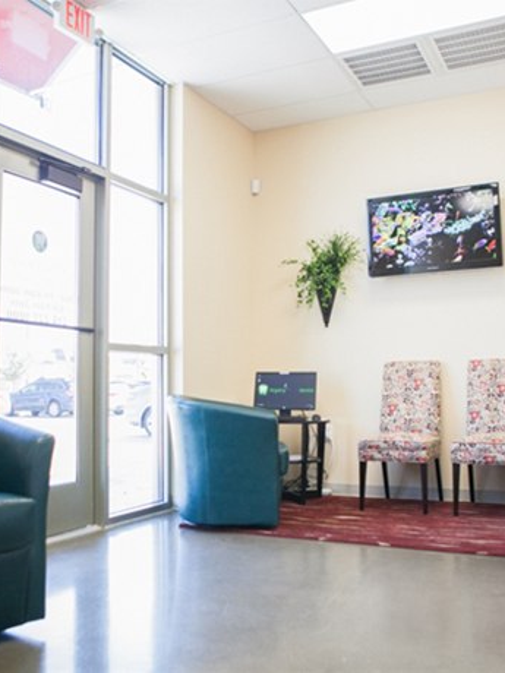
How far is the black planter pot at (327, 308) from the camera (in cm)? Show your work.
Edges: (329, 289), (324, 327)
True size: about 31.4 cm
Size in pixels = sqrt((329 - 324)^2 + (327 - 289)^2) = 38 px
Focal length: about 710 px
Depth = focal length * true size / size in pixels = 710 * 31.4 / 38 = 586.7 cm
